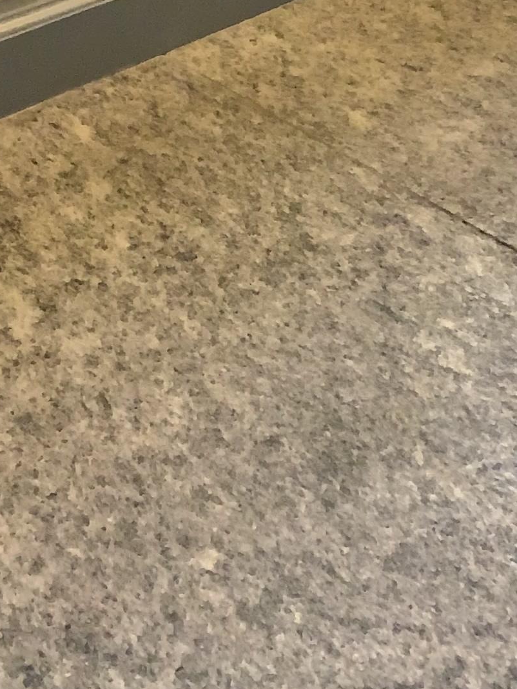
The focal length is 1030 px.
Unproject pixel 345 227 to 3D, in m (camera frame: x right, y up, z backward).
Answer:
(0.24, 0.32, -2.80)

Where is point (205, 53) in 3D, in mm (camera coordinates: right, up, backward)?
(-186, 1028, -3579)

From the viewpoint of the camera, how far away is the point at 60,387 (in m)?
2.41

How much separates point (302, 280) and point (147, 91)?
112 centimetres

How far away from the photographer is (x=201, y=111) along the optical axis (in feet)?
10.8

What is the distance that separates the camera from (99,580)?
6.60ft

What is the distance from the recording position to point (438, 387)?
2.33 meters

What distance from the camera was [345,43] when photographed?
359cm

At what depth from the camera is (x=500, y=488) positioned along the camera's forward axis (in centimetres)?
211

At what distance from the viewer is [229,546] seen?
6.73ft

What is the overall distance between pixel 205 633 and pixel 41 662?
294mm

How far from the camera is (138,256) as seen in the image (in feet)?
9.02

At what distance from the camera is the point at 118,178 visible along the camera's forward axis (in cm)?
302

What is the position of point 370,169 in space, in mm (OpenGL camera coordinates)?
(331, 519, -3003)

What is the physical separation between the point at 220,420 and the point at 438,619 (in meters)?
0.66
